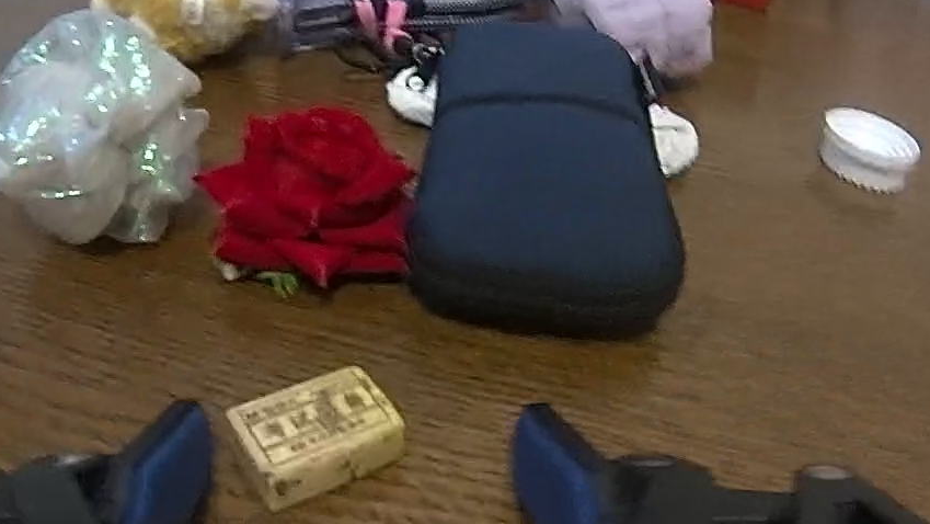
the small stiff eraser seen at (309, 439) length estimate: 0.03 metres
the small stiff eraser seen at (309, 439) to the white bottle cap seen at (869, 151) dist: 0.23 metres
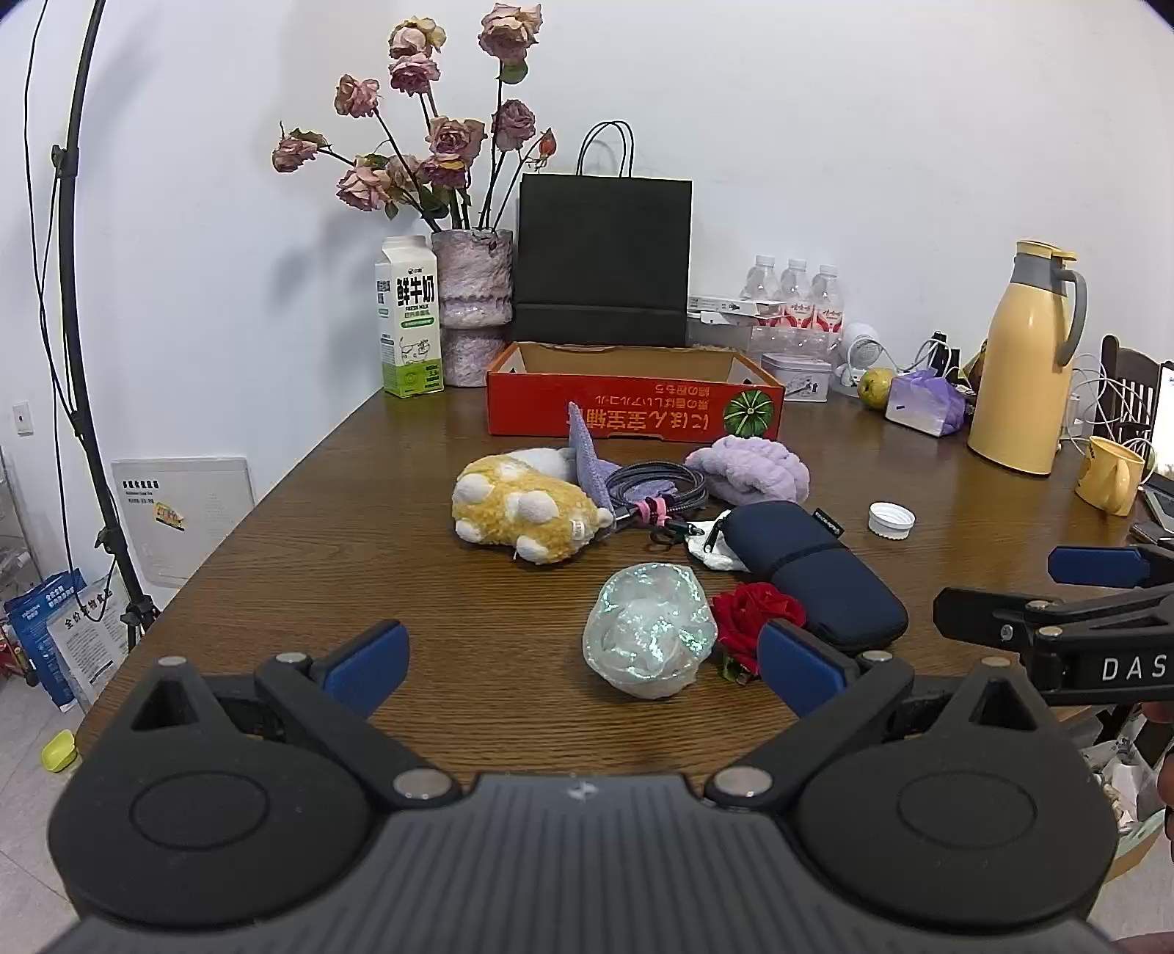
the yellow plush toy seen at (503, 501) length estimate: 0.10 metres
the red cardboard box seen at (698, 395) to the milk carton seen at (405, 269) dist: 0.44 metres
